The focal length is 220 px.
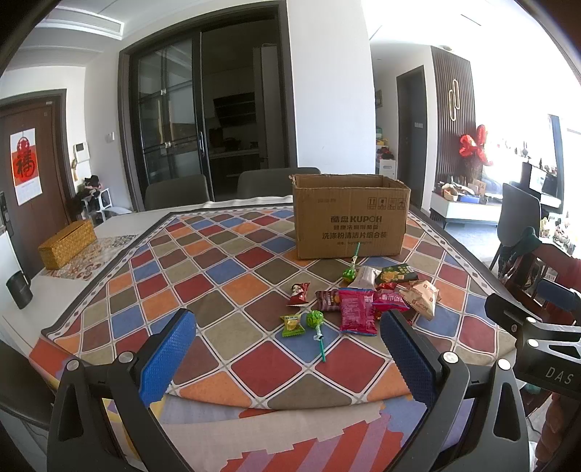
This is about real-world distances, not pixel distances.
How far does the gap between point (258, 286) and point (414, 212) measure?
60.3 centimetres

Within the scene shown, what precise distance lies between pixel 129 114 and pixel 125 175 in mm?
588

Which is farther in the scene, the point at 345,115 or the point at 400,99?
the point at 400,99

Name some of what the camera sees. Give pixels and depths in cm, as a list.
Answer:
- box [350, 216]: 40.7 cm
- desk [132, 224]: 77.8 cm

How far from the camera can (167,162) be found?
1.668 meters

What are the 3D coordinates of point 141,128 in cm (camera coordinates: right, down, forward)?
(-132.1, -107.3, 148.9)

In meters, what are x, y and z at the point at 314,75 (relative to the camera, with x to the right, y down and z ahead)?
(0.185, -1.200, 1.220)

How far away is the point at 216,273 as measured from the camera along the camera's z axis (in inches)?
17.19

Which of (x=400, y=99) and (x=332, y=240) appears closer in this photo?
(x=332, y=240)

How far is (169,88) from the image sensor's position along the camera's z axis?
133.2 cm

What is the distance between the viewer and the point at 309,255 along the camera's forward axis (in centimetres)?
45.1

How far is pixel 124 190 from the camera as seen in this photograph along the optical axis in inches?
65.06

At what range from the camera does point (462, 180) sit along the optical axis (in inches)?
79.97

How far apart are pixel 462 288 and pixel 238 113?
12.606 feet

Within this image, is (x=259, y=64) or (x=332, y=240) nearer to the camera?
(x=332, y=240)

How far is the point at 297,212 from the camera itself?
1.336 feet

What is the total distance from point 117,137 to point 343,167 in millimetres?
2013

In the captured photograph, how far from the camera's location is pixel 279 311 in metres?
0.336
